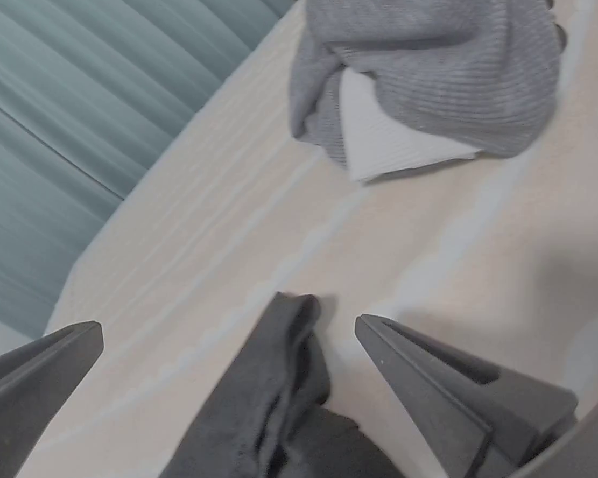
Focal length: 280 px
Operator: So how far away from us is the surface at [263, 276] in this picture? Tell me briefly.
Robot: Close to 20.9 cm.
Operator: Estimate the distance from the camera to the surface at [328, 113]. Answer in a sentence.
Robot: The surface at [328, 113] sits about 21.0 cm away.
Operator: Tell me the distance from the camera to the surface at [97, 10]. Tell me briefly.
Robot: Depth: 69.9 cm.
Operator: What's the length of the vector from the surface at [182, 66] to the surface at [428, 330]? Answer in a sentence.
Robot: I'd say 129.3 cm.
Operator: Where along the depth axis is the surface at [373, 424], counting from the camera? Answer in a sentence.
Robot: It's about 11.4 cm away.
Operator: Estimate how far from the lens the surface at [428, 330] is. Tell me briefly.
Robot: About 12.2 cm from the camera.
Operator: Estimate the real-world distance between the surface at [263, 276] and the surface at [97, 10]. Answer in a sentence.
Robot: It comes to 133.7 cm.
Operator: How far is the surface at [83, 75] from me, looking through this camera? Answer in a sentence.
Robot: I'd say 82.8 cm.
